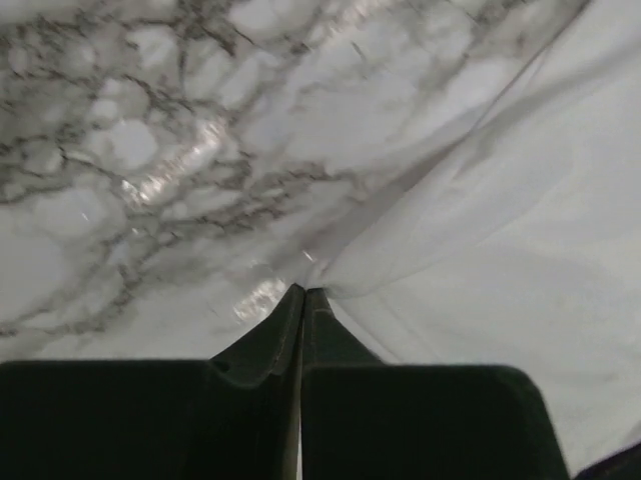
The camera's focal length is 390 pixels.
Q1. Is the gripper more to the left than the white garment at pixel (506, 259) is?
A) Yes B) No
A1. A

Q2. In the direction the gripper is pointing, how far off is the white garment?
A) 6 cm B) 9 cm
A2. A

